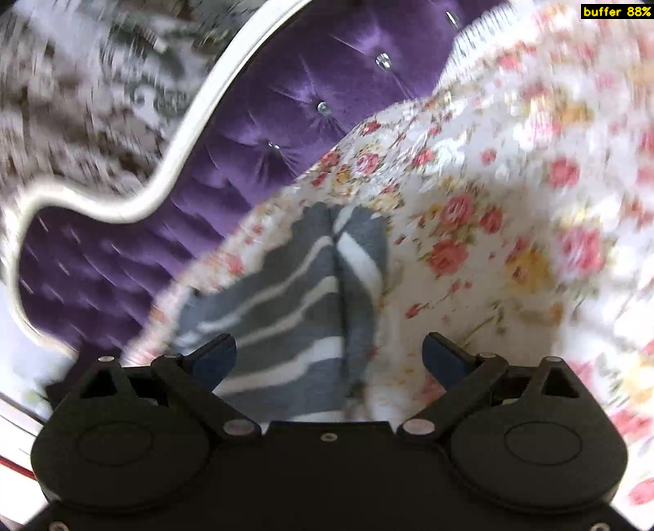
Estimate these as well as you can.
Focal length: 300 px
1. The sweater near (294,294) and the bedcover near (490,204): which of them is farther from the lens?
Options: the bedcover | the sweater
the sweater
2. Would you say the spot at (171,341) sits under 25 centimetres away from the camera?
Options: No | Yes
No
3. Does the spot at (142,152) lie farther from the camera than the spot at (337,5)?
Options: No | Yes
Yes
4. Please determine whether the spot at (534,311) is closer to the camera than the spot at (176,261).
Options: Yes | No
Yes
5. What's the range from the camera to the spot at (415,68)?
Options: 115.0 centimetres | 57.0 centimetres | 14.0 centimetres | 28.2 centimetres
28.2 centimetres
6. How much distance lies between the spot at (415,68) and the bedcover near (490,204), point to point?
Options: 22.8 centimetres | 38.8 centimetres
22.8 centimetres
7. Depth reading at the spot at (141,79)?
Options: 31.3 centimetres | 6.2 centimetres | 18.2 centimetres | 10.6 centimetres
31.3 centimetres
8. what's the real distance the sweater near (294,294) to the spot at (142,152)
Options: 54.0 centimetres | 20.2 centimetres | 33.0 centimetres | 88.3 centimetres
54.0 centimetres
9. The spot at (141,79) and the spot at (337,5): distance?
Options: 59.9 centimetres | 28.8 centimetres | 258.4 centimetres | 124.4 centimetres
28.8 centimetres
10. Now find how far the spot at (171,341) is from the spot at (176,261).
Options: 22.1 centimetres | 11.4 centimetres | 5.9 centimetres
22.1 centimetres
